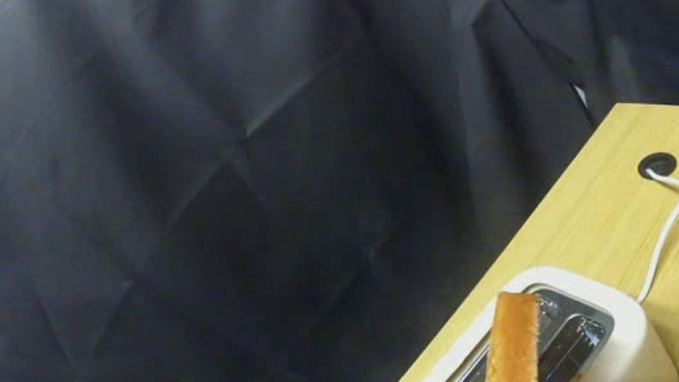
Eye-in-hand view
Prompt: From where this photo was taken, how far away is pixel column 182, row 284? I need it in metres.
Response: 0.790 m

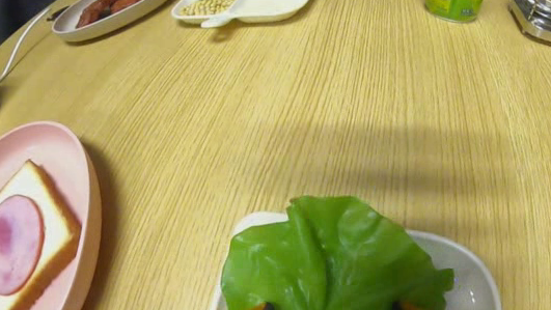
Prompt: From where this photo was taken, how far away is the green lettuce leaf at column 332, row 275? I need it in metres.
Response: 0.137 m

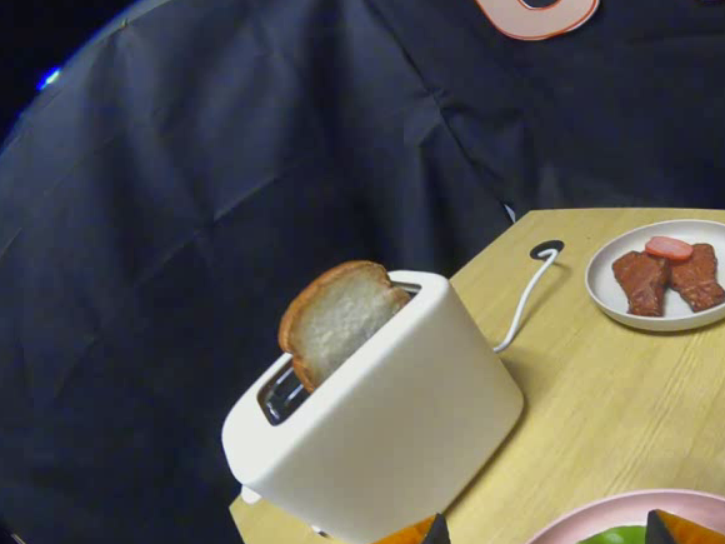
Prompt: From where this photo was taken, how far away is the slice at column 336, row 318? I need it in metres.
Response: 0.268 m

